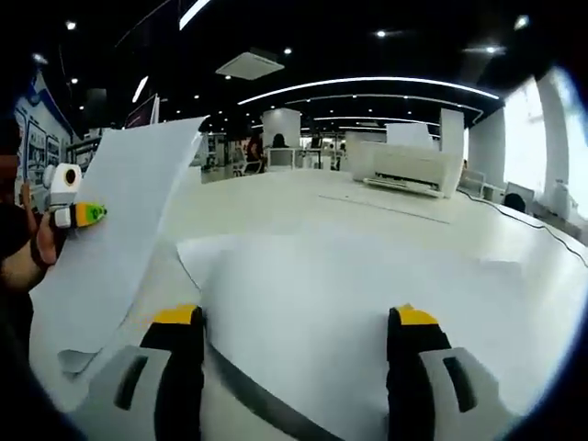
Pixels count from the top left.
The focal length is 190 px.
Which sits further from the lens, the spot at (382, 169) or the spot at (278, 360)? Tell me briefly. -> Looks like the spot at (382, 169).
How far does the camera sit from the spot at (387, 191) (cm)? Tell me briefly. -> Roughly 52.0 cm.
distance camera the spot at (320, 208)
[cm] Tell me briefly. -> 35.6 cm.
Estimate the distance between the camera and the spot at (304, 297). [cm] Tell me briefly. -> I'd say 13.8 cm.
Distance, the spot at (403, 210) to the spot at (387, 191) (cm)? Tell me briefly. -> Roughly 19.8 cm in a straight line.
